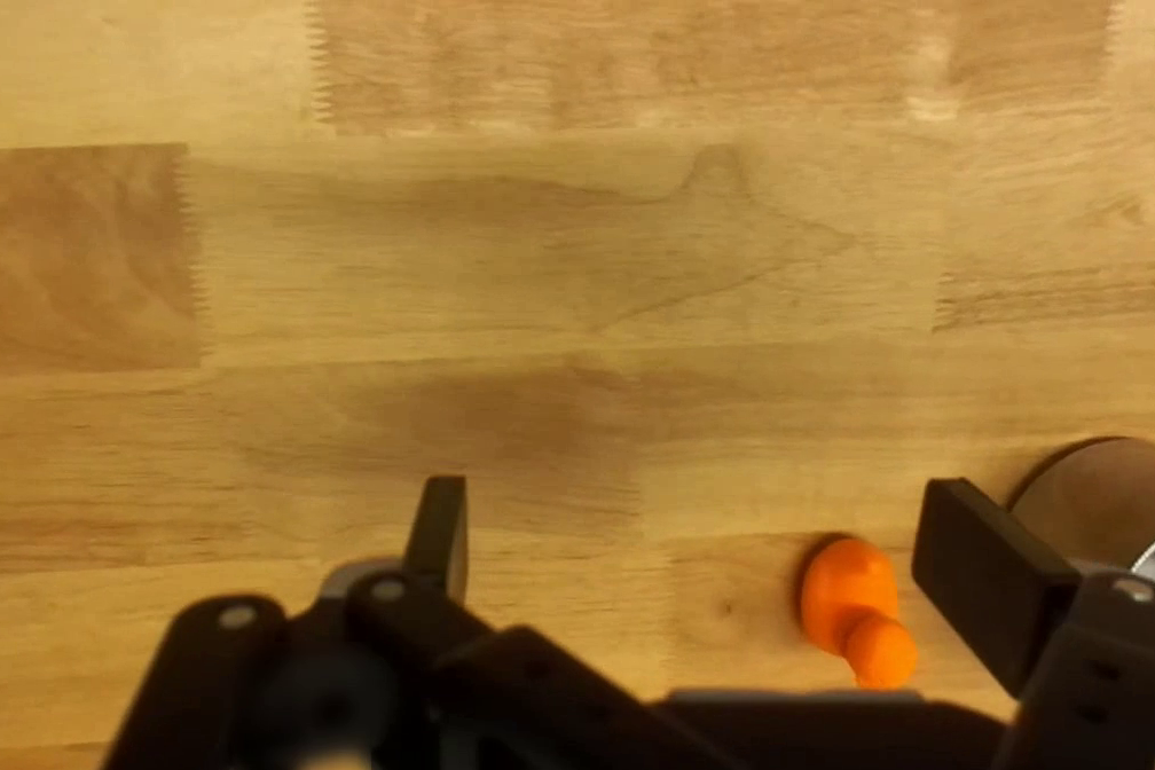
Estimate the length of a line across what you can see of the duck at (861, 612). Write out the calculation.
Actual size ≈ 3.8 cm
Edges: (801, 630), (898, 602)
Size in the image = sqrt((898 - 801)^2 + (630 - 602)^2) = 101 px
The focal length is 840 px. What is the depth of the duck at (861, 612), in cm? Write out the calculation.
Depth = focal length * actual size / size in the image = 840 * 3.8 / 101 = 31.6 cm
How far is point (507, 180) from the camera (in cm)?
29.1
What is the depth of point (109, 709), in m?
0.342
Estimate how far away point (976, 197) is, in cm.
30.3
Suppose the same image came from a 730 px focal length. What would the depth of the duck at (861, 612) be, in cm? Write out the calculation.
Depth = focal length * actual size / size in the image = 730 * 3.8 / 101 = 27.5 cm
